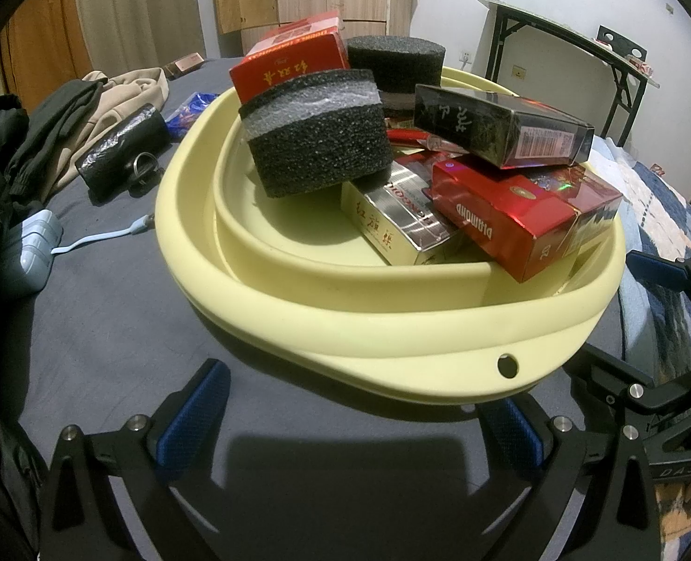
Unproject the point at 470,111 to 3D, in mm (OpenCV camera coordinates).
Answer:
(46, -63, 86)

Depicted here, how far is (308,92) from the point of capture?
3.78 inches

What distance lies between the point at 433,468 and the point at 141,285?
161mm

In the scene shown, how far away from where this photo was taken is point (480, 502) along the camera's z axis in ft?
0.25

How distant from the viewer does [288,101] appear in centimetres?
9.6

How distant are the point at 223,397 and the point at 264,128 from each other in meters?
0.11

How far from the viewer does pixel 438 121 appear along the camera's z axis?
10.3cm

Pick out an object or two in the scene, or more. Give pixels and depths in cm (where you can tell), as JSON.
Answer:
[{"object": "red Diamond box", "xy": [515, 216], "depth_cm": 8.0}, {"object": "black box", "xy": [497, 123], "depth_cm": 7.9}, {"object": "pale yellow collapsible basin", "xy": [399, 328], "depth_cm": 7.4}, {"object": "black pouch", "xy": [119, 150], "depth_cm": 15.1}, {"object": "folding table", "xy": [558, 34]}]

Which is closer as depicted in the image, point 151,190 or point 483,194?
point 483,194

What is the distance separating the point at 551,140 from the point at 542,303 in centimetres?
7.3

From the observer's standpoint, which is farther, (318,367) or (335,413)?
(335,413)

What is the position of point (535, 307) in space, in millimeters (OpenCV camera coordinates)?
(59, 8, 75)

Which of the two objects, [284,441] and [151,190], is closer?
[284,441]

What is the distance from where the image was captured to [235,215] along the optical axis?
13.5cm

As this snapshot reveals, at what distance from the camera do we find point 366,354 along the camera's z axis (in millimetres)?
74

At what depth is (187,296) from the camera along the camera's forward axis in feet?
0.29

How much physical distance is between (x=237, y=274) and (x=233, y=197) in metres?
0.05

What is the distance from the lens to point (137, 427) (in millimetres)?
63
